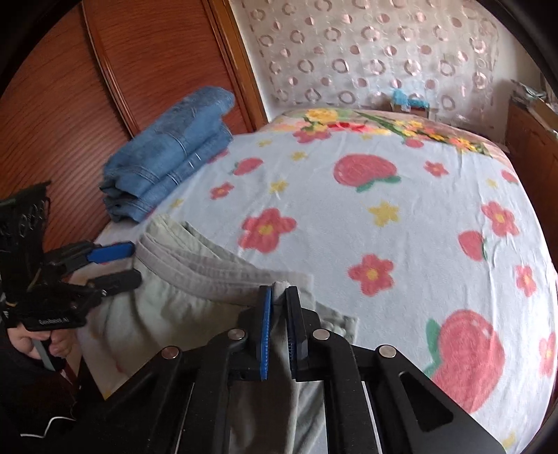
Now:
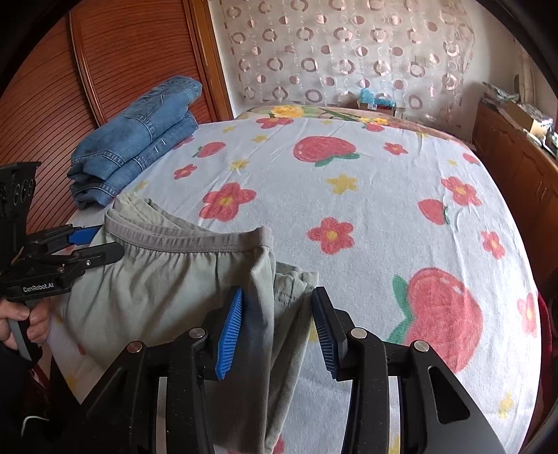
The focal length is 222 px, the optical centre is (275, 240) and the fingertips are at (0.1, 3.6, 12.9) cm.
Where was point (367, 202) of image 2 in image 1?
[408, 236]
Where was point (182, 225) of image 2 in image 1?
[222, 254]
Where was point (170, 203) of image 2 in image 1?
[208, 228]
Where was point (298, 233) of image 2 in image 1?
[338, 271]
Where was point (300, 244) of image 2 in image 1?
[340, 283]
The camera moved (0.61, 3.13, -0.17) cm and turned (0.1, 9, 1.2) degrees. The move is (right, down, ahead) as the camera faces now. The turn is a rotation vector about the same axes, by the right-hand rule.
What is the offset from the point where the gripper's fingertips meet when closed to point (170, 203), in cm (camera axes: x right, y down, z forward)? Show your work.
Same point in image 1: (208, 228)
Lens distortion: too large to triangulate
Depth ~ 22.9 cm
Right of the camera ~ -12.0 cm
Down from the camera ~ -4.2 cm
From the fingertips = (right, down, depth) - fingertips = (-12.0, -4.2, 22.9) - (0.1, 3.6, 12.9) = (-12.1, -7.8, 10.0) cm
Would closing now pinch that exact spot? no
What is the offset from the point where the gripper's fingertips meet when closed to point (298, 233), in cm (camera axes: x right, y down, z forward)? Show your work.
Same point in image 1: (338, 271)
Lens distortion: small
Corrected for the turn = (338, 271) rotated by (-0.1, -9, -1.2) degrees = (302, 269)
Disparity in y = 269 - 233 = 36 px
Pixels from centre = 269 - 240 = 29 px
Depth = (focal length * move down - pixels from centre * move ahead) / disparity = (222 * 3.13 - 29 * (-0.17)) / 36 = (694.86 - (-4.93)) / 36 = 699.79 / 36 = 19.4 cm
Right of the camera = (x - centre x) * depth / focal length = (298 - 275) * 19.4 / 222 = 2.0 cm
Down from the camera = (y - centre y) * depth / focal length = (233 - 240) * 19.4 / 222 = -0.6 cm
From the fingertips = (right, down, depth) - fingertips = (2.0, -0.6, 19.4) - (0.1, 3.6, 12.9) = (1.9, -4.2, 6.5) cm
Would closing now pinch that exact spot? no
